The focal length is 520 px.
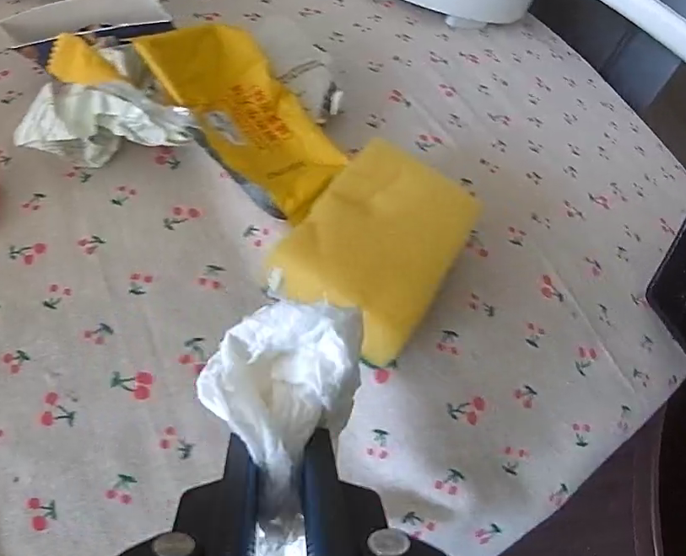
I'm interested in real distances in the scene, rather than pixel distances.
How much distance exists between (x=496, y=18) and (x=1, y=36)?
0.394m

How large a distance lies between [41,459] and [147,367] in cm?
5.9

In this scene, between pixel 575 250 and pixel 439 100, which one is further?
pixel 439 100

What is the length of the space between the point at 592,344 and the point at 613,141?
0.210 m

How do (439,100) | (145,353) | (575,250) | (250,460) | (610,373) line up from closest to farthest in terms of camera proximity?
(250,460), (145,353), (610,373), (575,250), (439,100)

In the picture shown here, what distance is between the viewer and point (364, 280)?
0.193 meters

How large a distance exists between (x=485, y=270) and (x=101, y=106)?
199 mm

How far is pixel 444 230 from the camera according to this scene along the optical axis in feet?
0.707

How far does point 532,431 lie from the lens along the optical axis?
211mm

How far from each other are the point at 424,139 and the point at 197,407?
0.200 metres

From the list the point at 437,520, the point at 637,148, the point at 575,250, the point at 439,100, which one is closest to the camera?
the point at 437,520

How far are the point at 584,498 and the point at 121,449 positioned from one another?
308mm

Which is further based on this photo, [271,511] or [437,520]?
[437,520]

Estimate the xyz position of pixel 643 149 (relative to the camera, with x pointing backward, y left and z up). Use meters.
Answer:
(-0.380, -0.258, 0.112)

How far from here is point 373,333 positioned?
189 mm

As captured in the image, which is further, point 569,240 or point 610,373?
point 569,240

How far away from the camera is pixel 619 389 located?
23.2 centimetres

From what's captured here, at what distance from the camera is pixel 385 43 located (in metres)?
0.352

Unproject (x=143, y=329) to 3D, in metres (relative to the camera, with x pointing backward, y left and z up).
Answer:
(-0.208, 0.085, -0.021)

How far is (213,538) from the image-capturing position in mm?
75

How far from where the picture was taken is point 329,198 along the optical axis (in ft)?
0.690

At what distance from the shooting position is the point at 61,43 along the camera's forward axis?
0.185m

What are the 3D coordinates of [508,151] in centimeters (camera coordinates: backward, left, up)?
(-31.7, -10.7, 8.2)
